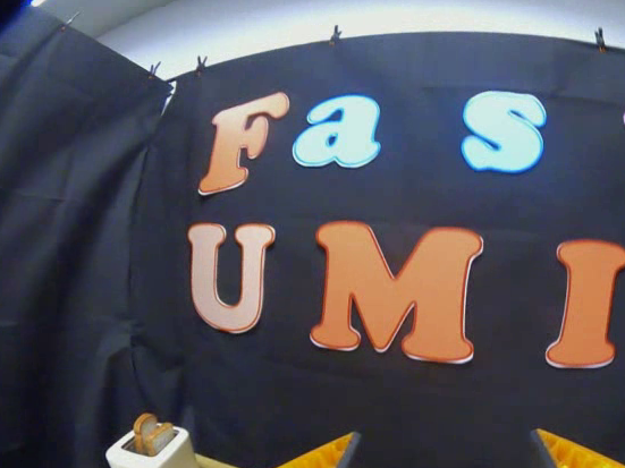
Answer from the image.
The spot at (390, 284) is how far from the spot at (420, 132)?
a: 39.3 centimeters
b: 23.8 centimeters
=> a: 39.3 centimeters
I want to know how far the spot at (219, 317) is from the spot at (398, 207).
a: 17.0 centimeters
b: 31.1 centimeters
c: 56.6 centimeters
=> c: 56.6 centimeters
Depth to the spot at (250, 206), please.
a: 396.1 centimeters
b: 194.6 centimeters
c: 95.6 centimeters
d: 806.1 centimeters
=> c: 95.6 centimeters
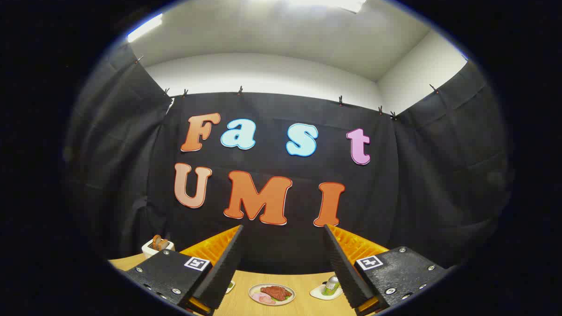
The spot at (400, 175) is how far from the spot at (368, 99)?
a: 141.4 centimeters
b: 249.4 centimeters
=> a: 141.4 centimeters
I want to know how far the spot at (304, 158) is from the spot at (201, 86).
a: 136.4 centimeters
b: 212.3 centimeters
=> a: 136.4 centimeters
Depth to the spot at (298, 107), please.
a: 21.8 centimeters
b: 100.1 centimeters
c: 46.7 centimeters
d: 214.6 centimeters
=> b: 100.1 centimeters
